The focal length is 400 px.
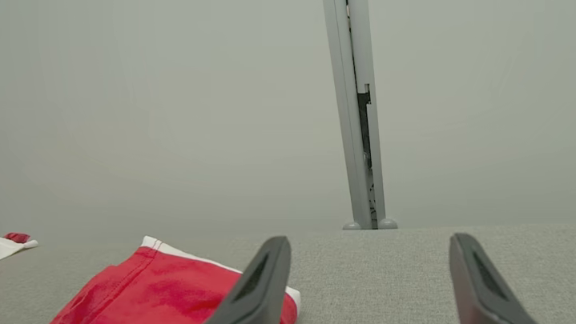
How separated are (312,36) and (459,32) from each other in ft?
0.795

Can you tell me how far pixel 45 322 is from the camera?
0.385 meters

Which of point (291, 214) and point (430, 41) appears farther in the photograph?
point (291, 214)

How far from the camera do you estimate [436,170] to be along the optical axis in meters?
0.701

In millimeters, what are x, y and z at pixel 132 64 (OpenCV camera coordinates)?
(-271, -170, 792)

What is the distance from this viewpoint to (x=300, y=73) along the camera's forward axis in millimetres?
716

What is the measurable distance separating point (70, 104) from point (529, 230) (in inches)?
32.78

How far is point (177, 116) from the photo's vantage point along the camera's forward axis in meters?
0.800

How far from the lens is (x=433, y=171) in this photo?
2.310ft

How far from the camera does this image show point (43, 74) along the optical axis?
2.769 feet

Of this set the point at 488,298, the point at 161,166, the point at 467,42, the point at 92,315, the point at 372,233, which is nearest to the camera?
the point at 488,298

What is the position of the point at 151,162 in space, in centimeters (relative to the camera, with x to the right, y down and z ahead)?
(-26.4, 0.5, 84.6)

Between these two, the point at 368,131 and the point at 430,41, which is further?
the point at 368,131

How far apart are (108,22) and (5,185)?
1.483 ft

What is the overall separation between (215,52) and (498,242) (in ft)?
1.868

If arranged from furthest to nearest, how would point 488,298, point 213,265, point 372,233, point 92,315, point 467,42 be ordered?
point 467,42, point 372,233, point 213,265, point 92,315, point 488,298

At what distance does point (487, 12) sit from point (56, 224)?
966mm

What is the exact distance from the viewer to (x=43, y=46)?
2.711 ft

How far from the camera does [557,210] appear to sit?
64.7 cm

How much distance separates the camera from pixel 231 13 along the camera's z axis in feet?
2.359

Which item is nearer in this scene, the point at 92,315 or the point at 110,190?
the point at 92,315

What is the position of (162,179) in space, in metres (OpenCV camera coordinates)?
(-0.247, 0.040, 0.851)

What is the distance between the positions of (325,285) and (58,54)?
714 millimetres
